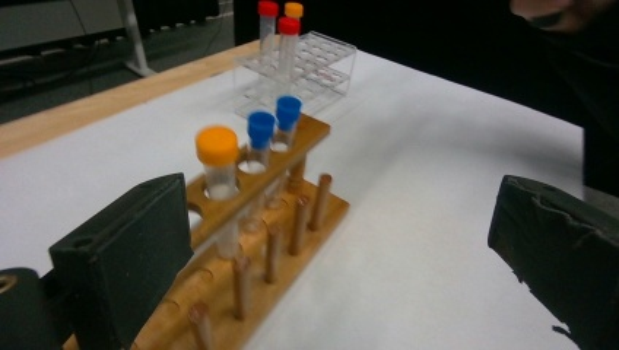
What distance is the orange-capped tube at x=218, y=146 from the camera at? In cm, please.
It's roughly 15.6 cm from the lens.

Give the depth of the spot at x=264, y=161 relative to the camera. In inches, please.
8.0 in from the camera.

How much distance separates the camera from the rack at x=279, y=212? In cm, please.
Looks like 27.5 cm.

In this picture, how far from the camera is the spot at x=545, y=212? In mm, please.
Depth: 69 mm.

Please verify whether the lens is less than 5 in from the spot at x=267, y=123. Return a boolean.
False

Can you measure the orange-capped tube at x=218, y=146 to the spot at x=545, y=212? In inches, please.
I'd say 5.2 in.

